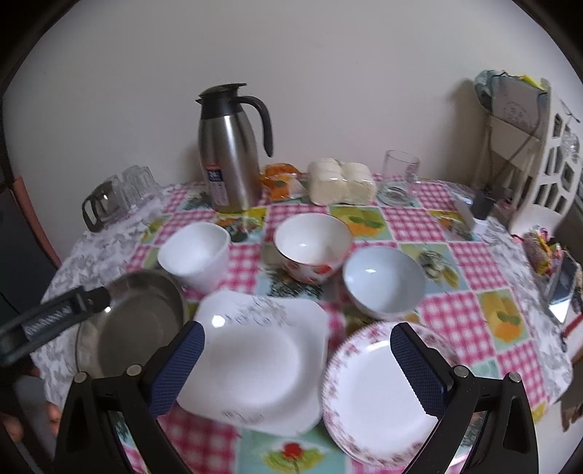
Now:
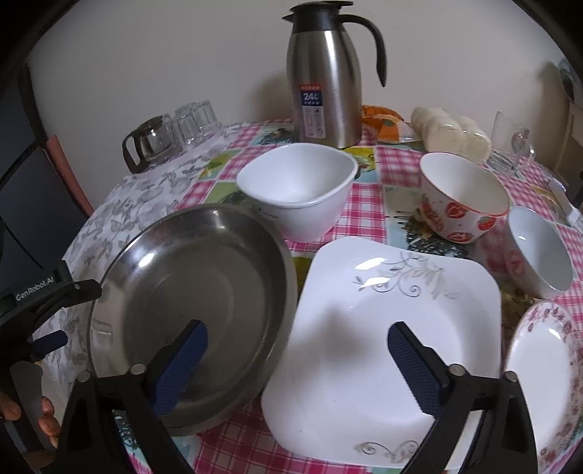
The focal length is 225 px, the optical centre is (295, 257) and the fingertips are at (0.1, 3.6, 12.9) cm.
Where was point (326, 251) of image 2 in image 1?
[206, 301]
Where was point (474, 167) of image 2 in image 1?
[331, 221]
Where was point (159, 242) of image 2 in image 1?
[116, 295]
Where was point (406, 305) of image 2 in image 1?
[260, 331]
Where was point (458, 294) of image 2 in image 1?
[295, 322]
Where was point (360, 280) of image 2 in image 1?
[229, 317]
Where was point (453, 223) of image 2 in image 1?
[297, 272]
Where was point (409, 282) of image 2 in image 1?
[261, 316]
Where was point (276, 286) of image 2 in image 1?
[182, 324]
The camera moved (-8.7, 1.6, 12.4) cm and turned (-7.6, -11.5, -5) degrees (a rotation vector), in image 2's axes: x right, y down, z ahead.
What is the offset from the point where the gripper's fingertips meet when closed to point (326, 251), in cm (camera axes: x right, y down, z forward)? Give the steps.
Match in image 1: (206, 301)
Lens distortion: too large to triangulate
Depth ~ 17.9 cm
Right of the camera = (x - centre x) * depth / focal length = (326 - 295) * 17.9 / 225 = 2.5 cm
Down from the camera = (y - centre y) * depth / focal length = (251 - 257) * 17.9 / 225 = -0.5 cm
From the fingertips = (right, down, depth) - fingertips = (2.5, -0.5, 17.9) - (0.1, 3.6, 12.9) = (2.4, -4.1, 5.0) cm
Between the fingers? no
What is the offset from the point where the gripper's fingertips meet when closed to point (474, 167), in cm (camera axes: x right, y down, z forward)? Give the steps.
Match in image 1: (331, 221)
Lens distortion: too large to triangulate
Depth ~ 19.2 cm
Right of the camera ~ 21.9 cm
Down from the camera ~ -10.9 cm
From the fingertips = (right, down, depth) - fingertips = (21.9, -10.9, 19.2) - (0.1, 3.6, 12.9) = (21.8, -14.5, 6.3) cm
Between the fingers? no
